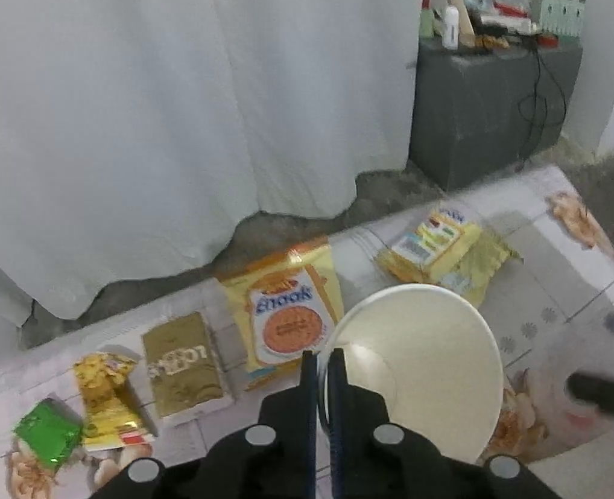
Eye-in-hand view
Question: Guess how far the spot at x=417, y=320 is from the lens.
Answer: Estimated at 15 cm.

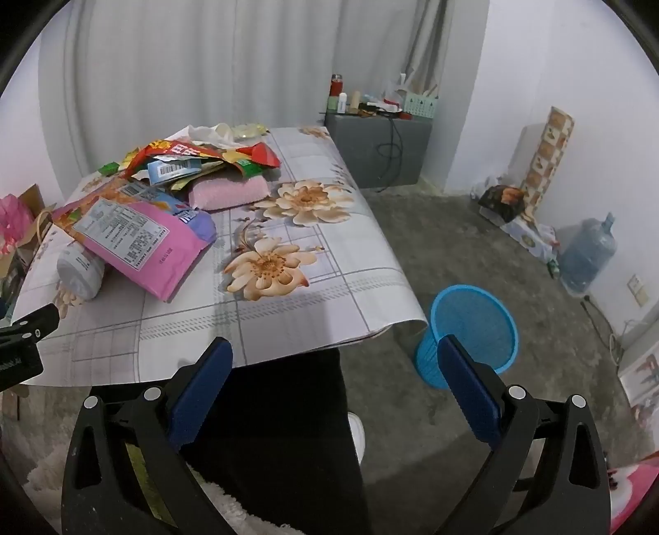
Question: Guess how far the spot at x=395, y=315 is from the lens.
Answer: Estimated at 21 cm.

